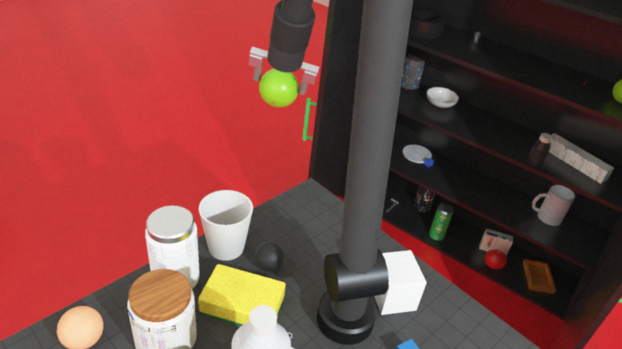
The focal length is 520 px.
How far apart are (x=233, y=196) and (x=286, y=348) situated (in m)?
0.318

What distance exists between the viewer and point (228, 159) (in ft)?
6.891

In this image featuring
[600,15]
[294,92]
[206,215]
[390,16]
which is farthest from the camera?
[600,15]

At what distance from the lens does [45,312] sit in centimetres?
147.7

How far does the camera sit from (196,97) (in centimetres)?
244.1

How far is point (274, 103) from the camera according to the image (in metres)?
1.061

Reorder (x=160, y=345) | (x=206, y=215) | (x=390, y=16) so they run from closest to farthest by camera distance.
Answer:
(x=390, y=16) < (x=160, y=345) < (x=206, y=215)

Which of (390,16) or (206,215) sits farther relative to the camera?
(206,215)

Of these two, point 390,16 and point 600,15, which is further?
point 600,15

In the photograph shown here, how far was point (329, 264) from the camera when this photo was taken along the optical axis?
70.7cm

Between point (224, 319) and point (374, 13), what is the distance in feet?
1.570

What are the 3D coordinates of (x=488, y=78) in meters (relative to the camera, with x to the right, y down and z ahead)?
(0.554, -0.301, 1.630)

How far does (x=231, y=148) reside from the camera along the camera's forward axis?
2.161 meters

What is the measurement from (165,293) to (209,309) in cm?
10.7

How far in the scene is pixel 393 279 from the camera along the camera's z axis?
0.764 meters

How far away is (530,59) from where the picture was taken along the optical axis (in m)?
1.490

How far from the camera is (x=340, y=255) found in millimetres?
691

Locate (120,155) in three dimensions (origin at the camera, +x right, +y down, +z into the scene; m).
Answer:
(-0.753, -0.075, 2.055)

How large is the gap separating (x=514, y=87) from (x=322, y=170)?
646 millimetres

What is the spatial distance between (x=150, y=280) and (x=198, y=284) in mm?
141

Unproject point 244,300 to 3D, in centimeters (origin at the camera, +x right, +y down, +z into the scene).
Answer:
(-9.5, 18.1, 74.9)

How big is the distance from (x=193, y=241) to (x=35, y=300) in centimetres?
102.6

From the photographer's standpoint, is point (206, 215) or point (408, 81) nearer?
point (206, 215)
